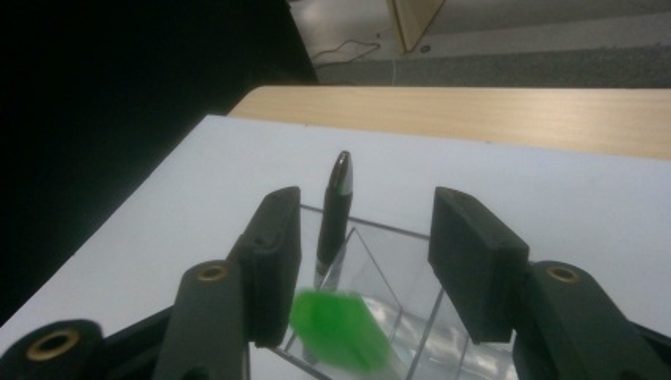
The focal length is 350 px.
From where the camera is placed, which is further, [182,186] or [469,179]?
[182,186]

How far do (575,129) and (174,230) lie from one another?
388mm

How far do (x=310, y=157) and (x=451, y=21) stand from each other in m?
1.800

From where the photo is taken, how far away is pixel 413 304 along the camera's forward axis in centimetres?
21.9

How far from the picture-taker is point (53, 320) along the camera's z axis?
0.334 metres

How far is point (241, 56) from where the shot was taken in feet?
4.183

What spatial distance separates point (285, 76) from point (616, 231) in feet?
4.283

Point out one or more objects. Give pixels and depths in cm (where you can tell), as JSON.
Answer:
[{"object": "dark pen", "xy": [333, 214], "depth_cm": 13.8}, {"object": "clear organizer", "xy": [380, 317]}, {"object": "green-capped tube", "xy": [341, 328]}]

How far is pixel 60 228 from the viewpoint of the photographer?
3.041ft

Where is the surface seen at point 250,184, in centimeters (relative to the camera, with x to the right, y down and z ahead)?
(-8.8, -0.6, 36.3)

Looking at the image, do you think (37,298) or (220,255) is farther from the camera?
(37,298)

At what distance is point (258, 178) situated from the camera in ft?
1.197

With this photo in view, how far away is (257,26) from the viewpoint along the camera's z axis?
125.2 cm

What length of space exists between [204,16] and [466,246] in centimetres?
131.6

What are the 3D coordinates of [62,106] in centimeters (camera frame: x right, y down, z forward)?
(-72.4, -22.1, 90.6)

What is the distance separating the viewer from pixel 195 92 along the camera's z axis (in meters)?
1.176

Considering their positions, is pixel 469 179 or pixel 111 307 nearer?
pixel 469 179

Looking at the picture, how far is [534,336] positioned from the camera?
0.064 meters
